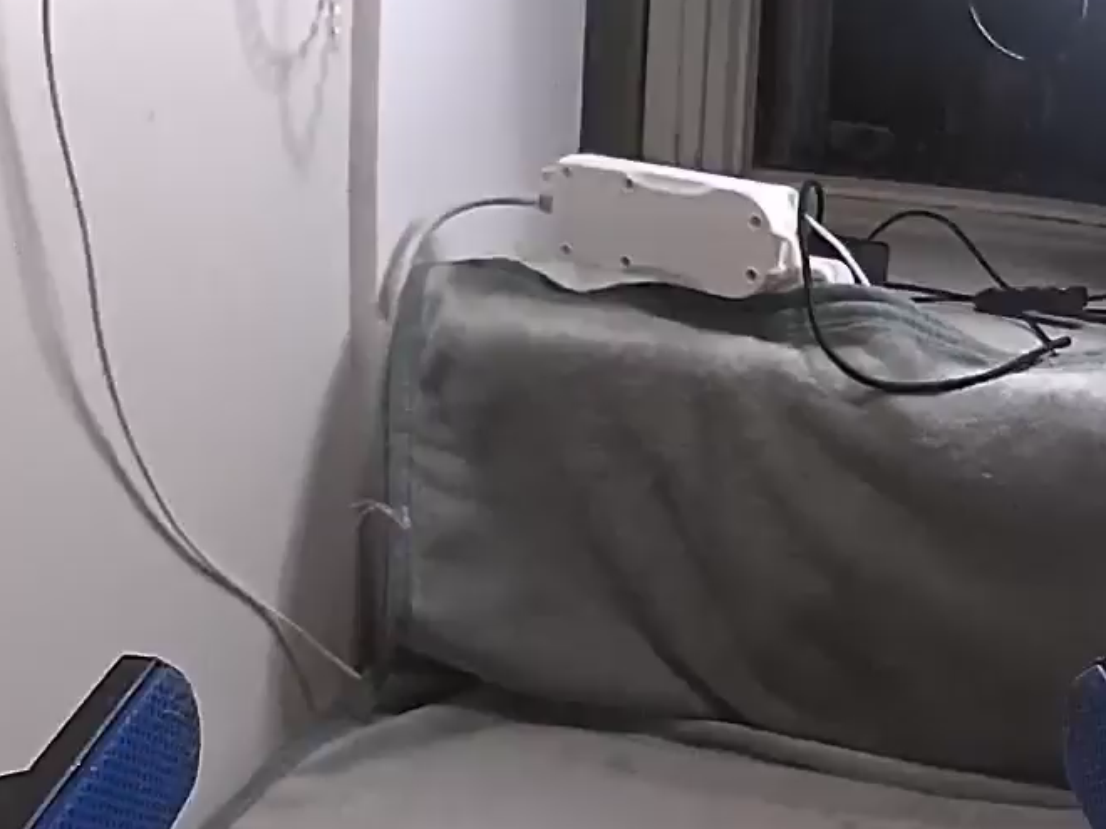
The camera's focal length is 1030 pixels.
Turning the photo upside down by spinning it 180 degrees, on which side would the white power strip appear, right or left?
left
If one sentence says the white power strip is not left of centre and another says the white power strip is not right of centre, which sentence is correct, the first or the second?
the first
